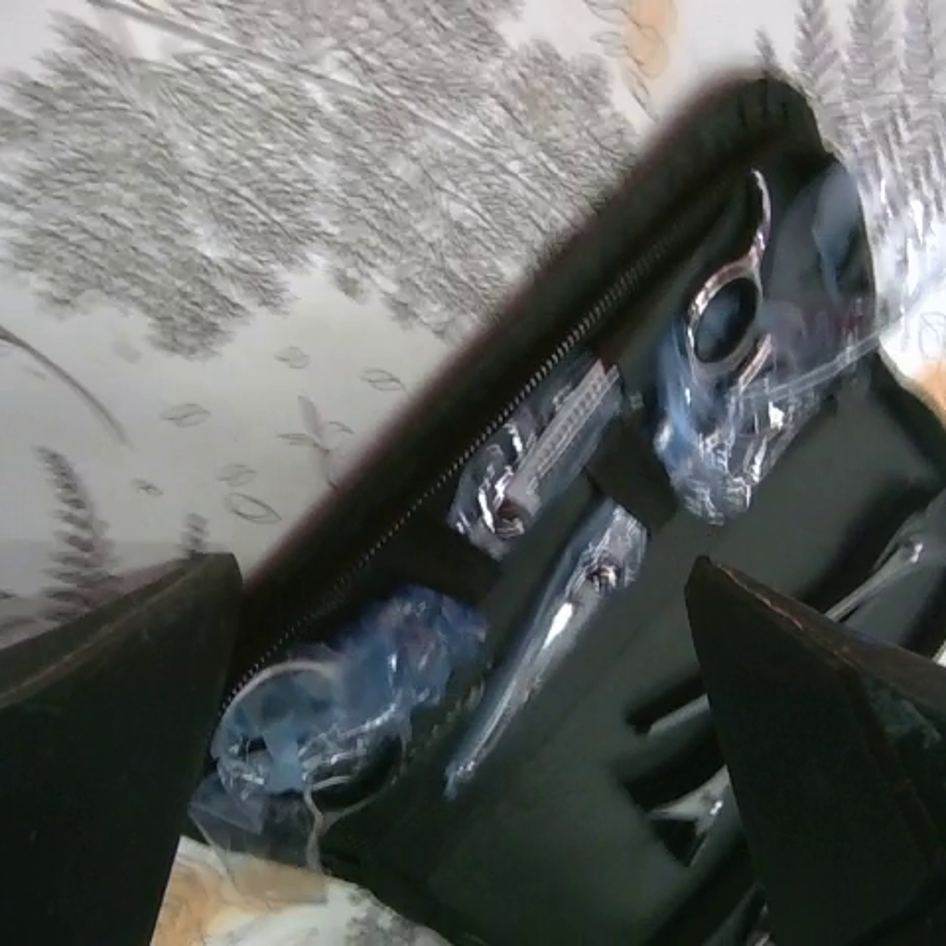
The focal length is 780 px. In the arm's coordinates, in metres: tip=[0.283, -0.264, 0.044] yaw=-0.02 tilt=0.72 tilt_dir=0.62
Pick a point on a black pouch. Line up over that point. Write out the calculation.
Black pouch: at (550, 852)
Where the gripper would land: (423, 540)
Error right in the image ≈ 0.049 m
Error up in the image ≈ -0.141 m
Image right, in the arm's axes = (cos(yaw), sin(yaw)) = (cos(-0.02), sin(-0.02)) = (1.000, -0.020)
Image up, in the arm's axes = (-sin(yaw), cos(yaw)) = (0.020, 1.000)
Move = error right · image right + error up · image up = 0.049 · (1.000, -0.020) + (-0.141) · (0.020, 1.000) = (0.046, -0.142) m
Target = tip + move = (0.283, -0.264) + (0.046, -0.142) = (0.329, -0.406) m
Distance to move = √(0.046² + (-0.142)²) = 0.149 m
Lined up before the move (within 0.02 m)? 0.149 ≥ 0.02, so no
